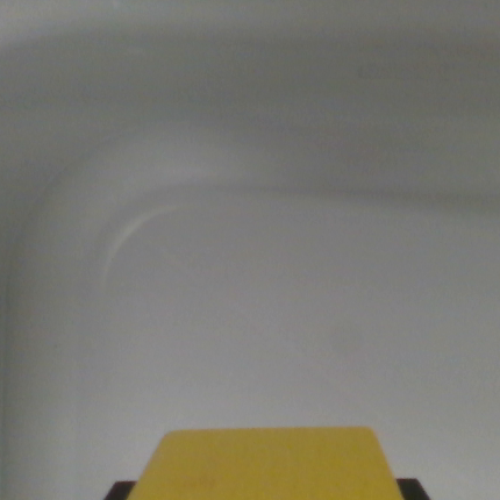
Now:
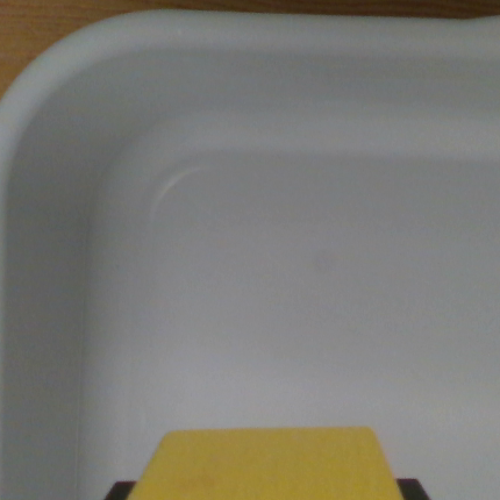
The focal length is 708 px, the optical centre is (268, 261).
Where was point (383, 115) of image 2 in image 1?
[432, 133]
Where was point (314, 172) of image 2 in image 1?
[333, 214]
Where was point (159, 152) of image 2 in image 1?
[112, 186]
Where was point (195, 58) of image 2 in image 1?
[149, 49]
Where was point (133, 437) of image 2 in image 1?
out of view
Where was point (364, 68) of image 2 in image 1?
[423, 63]
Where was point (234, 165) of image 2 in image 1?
[219, 204]
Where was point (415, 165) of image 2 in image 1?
[478, 203]
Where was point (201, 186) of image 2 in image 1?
[173, 234]
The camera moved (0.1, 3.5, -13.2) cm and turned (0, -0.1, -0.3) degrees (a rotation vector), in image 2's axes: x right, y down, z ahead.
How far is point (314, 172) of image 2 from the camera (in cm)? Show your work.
Match in image 1: (333, 214)
Lens distortion: small
With the camera's turn undone = (333, 214) rotated by (0, 0.1, 0.3) degrees = (334, 214)
Shift in y = 214 - 172 = 42 px
Pixels from centre = 214 - 261 = -47 px
Depth = (focal length * move down - pixels from centre * move ahead) / shift = (708 * 3.5 - (-47) * (-13.2)) / 42 = (2478 - 620.4) / 42 = 1857.6 / 42 = 44.2 cm
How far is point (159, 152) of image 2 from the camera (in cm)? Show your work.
Match in image 1: (112, 186)
Lens distortion: small
With the camera's turn undone = (112, 186) rotated by (0, 0.1, 0.3) degrees = (114, 185)
Shift in x = 114 - 159 = -45 px
Pixels from centre = 114 - 268 = -154 px
Depth = (focal length * move right - pixels from centre * move ahead) / shift = (708 * 0.1 - (-154) * (-13.2)) / (-45) = (70.8 - 2032.8) / (-45) = -1962 / (-45) = 43.6 cm
